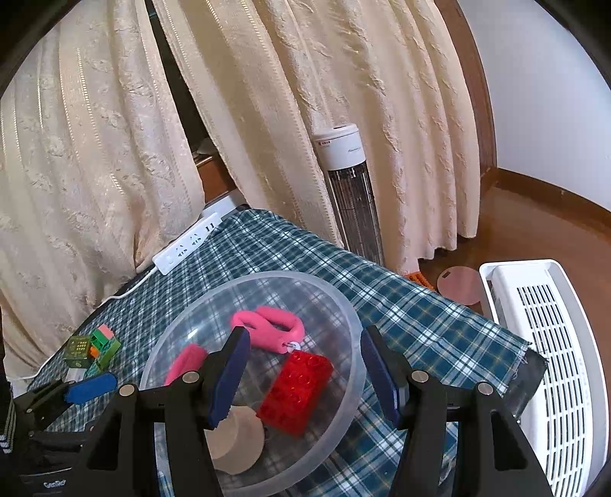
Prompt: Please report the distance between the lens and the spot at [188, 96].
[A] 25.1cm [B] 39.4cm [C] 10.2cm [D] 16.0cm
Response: [B] 39.4cm

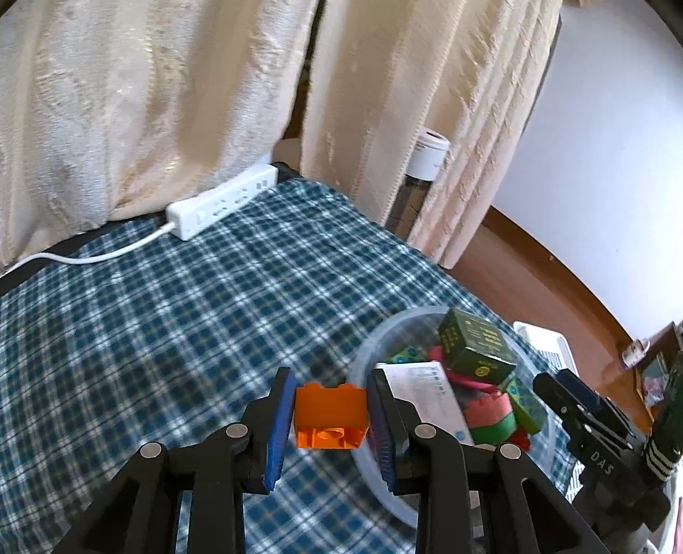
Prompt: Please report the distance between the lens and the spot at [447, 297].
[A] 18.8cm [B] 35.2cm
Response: [B] 35.2cm

